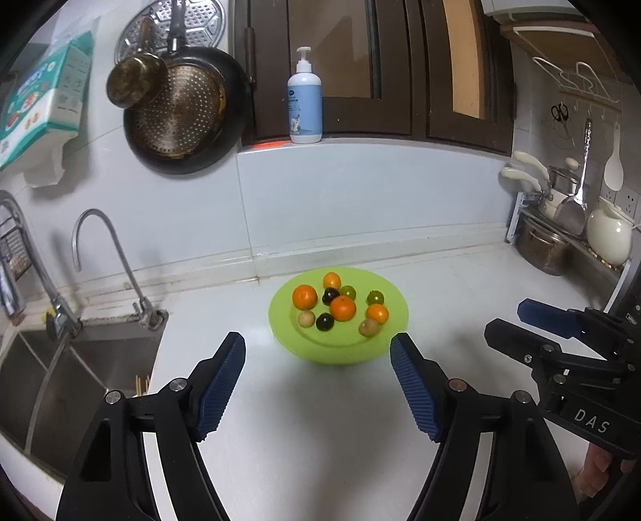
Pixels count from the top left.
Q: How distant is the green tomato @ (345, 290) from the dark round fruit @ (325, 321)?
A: About 7.5cm
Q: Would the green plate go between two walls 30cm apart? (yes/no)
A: Yes
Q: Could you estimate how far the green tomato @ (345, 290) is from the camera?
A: About 40.1cm
